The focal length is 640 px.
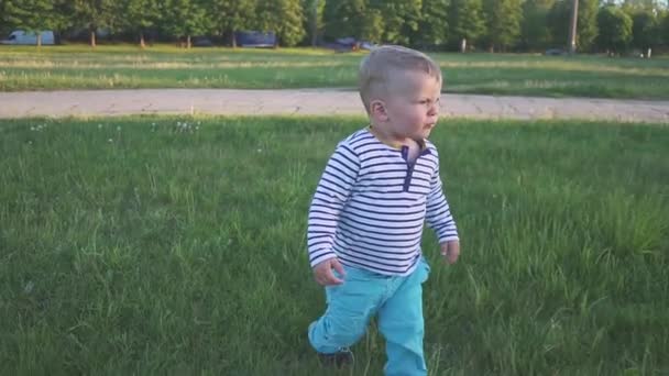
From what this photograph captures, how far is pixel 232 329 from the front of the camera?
7.57 ft

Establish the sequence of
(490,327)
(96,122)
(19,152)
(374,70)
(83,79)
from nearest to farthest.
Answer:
(374,70) < (490,327) < (19,152) < (96,122) < (83,79)

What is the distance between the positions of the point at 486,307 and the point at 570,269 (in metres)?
0.58

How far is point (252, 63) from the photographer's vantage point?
25.4 meters

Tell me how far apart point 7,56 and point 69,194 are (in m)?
24.4

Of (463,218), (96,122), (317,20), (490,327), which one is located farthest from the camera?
(317,20)

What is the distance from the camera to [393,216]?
200 centimetres

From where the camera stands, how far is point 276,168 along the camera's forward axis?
4.74m

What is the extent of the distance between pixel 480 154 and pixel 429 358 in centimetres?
340

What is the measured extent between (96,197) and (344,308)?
95.4 inches

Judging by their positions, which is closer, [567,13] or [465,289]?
[465,289]

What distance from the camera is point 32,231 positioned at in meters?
3.19

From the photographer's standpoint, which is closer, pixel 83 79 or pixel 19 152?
pixel 19 152

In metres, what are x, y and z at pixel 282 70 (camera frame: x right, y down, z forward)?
(-1.60, -3.59, 19.69)

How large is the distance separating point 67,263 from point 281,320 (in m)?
1.13

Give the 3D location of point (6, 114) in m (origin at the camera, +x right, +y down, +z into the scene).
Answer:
(-4.11, -0.92, 8.04)

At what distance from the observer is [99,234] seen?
3242mm

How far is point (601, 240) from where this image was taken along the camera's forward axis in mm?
3152

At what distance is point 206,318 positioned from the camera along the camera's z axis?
240 cm

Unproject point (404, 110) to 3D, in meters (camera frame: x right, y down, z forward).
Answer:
(0.20, -0.23, 1.88)

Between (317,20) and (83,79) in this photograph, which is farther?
(317,20)

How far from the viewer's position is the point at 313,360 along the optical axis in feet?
7.00

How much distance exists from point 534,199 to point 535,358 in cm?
177
